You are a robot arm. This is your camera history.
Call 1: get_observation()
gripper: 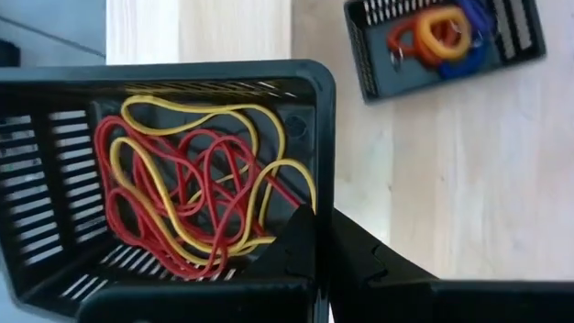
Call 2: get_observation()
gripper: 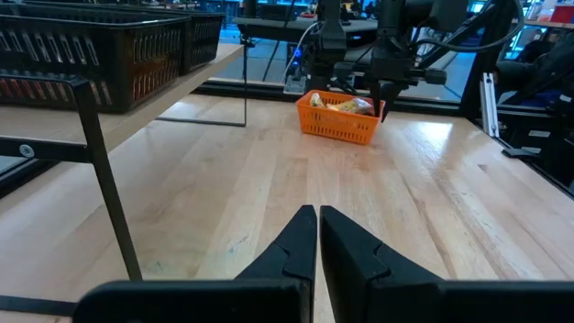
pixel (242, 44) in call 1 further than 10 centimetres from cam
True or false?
True
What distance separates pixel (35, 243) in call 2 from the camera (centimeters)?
About 28.6 centimetres
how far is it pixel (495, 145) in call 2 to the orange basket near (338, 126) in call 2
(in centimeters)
About 31.8 centimetres
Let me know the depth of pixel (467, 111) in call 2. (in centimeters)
About 69.7 centimetres
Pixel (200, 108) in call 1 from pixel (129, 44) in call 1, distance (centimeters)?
About 19.7 centimetres
